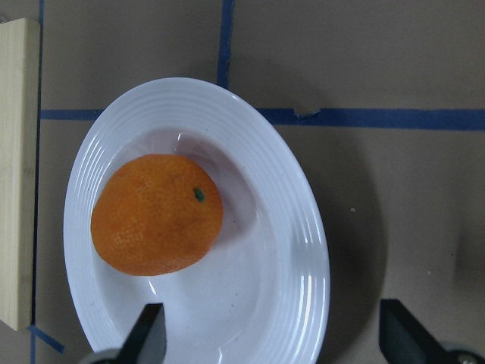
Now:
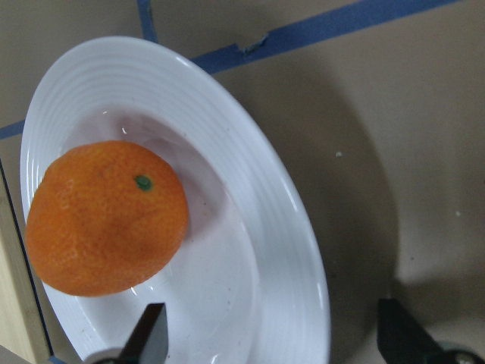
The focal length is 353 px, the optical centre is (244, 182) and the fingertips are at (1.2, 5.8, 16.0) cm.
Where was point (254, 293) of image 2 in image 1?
[260, 301]
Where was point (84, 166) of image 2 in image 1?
[161, 172]
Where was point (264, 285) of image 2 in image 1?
[278, 293]
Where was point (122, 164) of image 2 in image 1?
[187, 177]
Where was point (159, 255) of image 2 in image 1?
[197, 253]
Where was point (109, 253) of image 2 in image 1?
[166, 243]
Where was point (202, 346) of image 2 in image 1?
[199, 338]
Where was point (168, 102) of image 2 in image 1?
[234, 139]
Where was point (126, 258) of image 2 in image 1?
[176, 250]
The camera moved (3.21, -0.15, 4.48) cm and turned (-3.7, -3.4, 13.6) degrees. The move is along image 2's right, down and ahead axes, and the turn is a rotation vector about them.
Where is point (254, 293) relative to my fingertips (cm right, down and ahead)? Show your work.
Match in image 1: (260, 301)
Lens distortion: small
Without the rotation = (260, 301) rotated by (3.7, 3.4, -13.6) degrees = (305, 268)
Shift in x = 305 - 254 = 51 px
Pixels from centre = 305 - 244 = 61 px
Depth = (focal length * move right - pixels from centre * move ahead) / shift = (353 * 3.21 - 61 * 4.48) / 51 = (1133.13 - 273.28) / 51 = 859.85 / 51 = 16.9 cm
Right of the camera = (x - centre x) * depth / focal length = (254 - 244) * 16.9 / 353 = 0.5 cm
Down from the camera = (y - centre y) * depth / focal length = (293 - 182) * 16.9 / 353 = 5.3 cm
Offset = (right, down, depth) - fingertips = (0.5, 5.3, 16.9) - (1.2, 5.8, 16.0) = (-0.7, -0.5, 0.9) cm
Between the fingers? maybe
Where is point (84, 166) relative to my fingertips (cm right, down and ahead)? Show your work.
Match in image 1: (161, 172)
Lens distortion: small
Without the rotation = (161, 172) rotated by (3.7, 3.4, -13.6) degrees = (180, 167)
Shift in x = 180 - 84 = 96 px
Pixels from centre = 180 - 244 = -64 px
Depth = (focal length * move right - pixels from centre * move ahead) / shift = (353 * 3.21 - (-64) * 4.48) / 96 = (1133.13 - (-286.72)) / 96 = 1419.85 / 96 = 14.8 cm
Right of the camera = (x - centre x) * depth / focal length = (84 - 244) * 14.8 / 353 = -6.7 cm
Down from the camera = (y - centre y) * depth / focal length = (166 - 182) * 14.8 / 353 = -0.7 cm
Offset = (right, down, depth) - fingertips = (-6.7, -0.7, 14.8) - (1.2, 5.8, 16.0) = (-7.9, -6.5, -1.2) cm
Between the fingers? no
